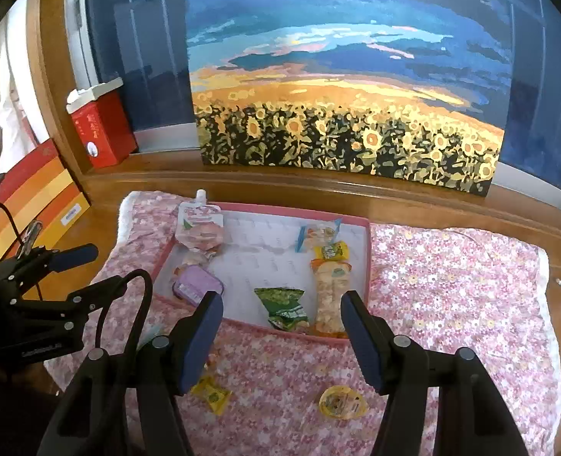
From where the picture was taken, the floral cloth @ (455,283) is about 25 cm away.
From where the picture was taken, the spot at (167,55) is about 37 cm away.
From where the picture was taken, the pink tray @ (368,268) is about 27 cm away.
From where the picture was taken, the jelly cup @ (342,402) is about 18 cm away.
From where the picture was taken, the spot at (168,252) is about 33 cm away.
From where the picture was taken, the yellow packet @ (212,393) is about 20 cm away.
